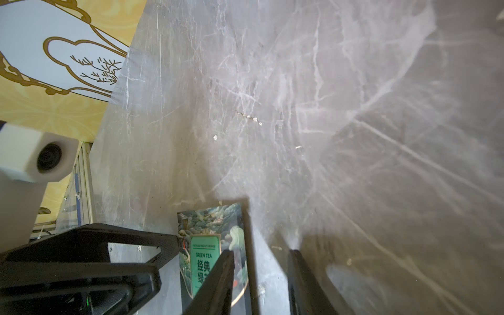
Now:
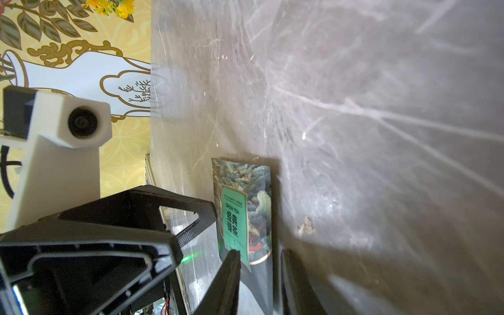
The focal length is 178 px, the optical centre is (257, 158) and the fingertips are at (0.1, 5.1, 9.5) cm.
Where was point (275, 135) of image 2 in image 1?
[311, 240]
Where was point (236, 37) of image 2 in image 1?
[280, 114]
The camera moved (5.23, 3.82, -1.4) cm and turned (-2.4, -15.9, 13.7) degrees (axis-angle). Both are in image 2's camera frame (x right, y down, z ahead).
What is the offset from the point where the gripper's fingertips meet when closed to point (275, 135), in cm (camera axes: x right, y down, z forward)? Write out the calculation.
Match in image 1: (311, 240)
Lens distortion: small
With the camera's turn undone = (311, 240) rotated by (2.4, 15.9, -13.7) degrees = (390, 219)
Parallax in x = 390 − 275 = 115 px
Pixels from centre = 390 − 257 = 133 px
Depth = (focal length × move right − pixels from centre × move ahead) ÷ parallax = (178 × 5.23 − 133 × (-1.4)) ÷ 115 = (930.94 − (-186.2)) ÷ 115 = 1117.14 ÷ 115 = 9.7 cm
Right of the camera = (x − centre x) × depth ÷ focal length = (275 − 257) × 9.7 ÷ 178 = 1.0 cm
Down from the camera = (y − centre y) × depth ÷ focal length = (135 − 158) × 9.7 ÷ 178 = -1.3 cm
Offset = (right, down, depth) − fingertips = (1.0, -1.3, 9.7) − (0.1, 5.1, 9.5) = (0.9, -6.4, 0.2) cm
Is that point where the fingertips would close? no
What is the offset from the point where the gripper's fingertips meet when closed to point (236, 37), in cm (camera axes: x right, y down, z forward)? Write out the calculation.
Match in image 1: (280, 114)
Lens distortion: small
With the camera's turn undone = (280, 114) rotated by (2.4, 15.9, -13.7) degrees = (320, 92)
Parallax in x = 320 − 236 = 84 px
Pixels from centre = 320 − 257 = 63 px
Depth = (focal length × move right − pixels from centre × move ahead) ÷ parallax = (178 × 5.23 − 63 × (-1.4)) ÷ 84 = (930.94 − (-88.2)) ÷ 84 = 1019.14 ÷ 84 = 12.1 cm
Right of the camera ≈ -1.4 cm
Down from the camera ≈ -7.7 cm
Offset = (right, down, depth) − fingertips = (-1.4, -7.7, 12.1) − (0.1, 5.1, 9.5) = (-1.5, -12.8, 2.6) cm
Is that point where the fingertips would close? no
